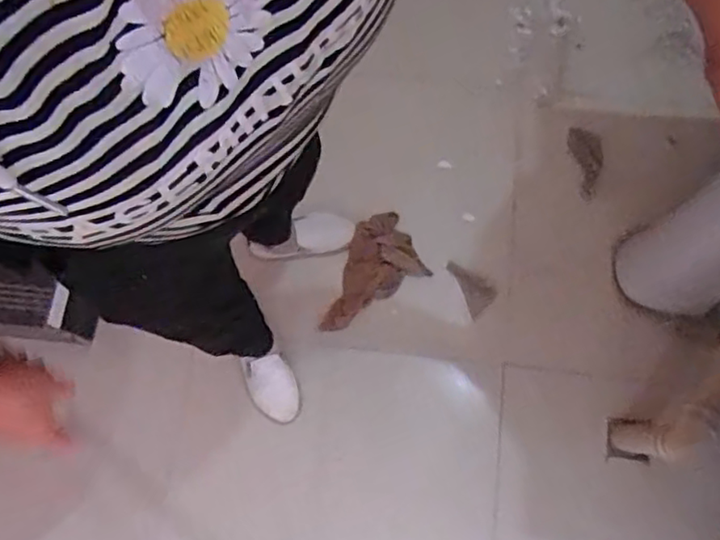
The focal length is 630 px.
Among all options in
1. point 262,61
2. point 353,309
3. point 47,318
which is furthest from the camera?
point 353,309

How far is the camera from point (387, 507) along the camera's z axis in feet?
4.04

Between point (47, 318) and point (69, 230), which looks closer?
point (69, 230)

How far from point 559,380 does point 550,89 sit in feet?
2.26

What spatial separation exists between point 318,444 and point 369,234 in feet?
1.45

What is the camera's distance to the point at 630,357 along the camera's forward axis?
4.113ft

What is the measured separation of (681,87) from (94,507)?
165.7cm

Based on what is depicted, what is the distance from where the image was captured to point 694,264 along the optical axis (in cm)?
125.8

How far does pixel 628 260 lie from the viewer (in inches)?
52.54

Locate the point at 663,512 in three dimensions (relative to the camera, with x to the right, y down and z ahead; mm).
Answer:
(580, 463, 1189)

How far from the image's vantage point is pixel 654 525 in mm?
1185

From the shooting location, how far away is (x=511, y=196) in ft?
4.62

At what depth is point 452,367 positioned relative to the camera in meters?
1.32

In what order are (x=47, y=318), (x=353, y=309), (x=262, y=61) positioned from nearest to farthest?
1. (x=262, y=61)
2. (x=47, y=318)
3. (x=353, y=309)

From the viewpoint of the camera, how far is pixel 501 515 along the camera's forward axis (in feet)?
4.03

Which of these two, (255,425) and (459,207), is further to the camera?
(459,207)

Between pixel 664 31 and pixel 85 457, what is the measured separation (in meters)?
1.71

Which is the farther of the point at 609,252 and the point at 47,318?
the point at 609,252

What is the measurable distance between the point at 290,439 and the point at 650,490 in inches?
27.65

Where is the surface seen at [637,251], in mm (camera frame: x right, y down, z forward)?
(594, -39, 1333)

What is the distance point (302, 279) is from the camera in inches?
52.24

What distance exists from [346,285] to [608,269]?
1.861 feet

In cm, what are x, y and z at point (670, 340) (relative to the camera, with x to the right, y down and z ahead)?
(61.7, 14.0, 123.4)
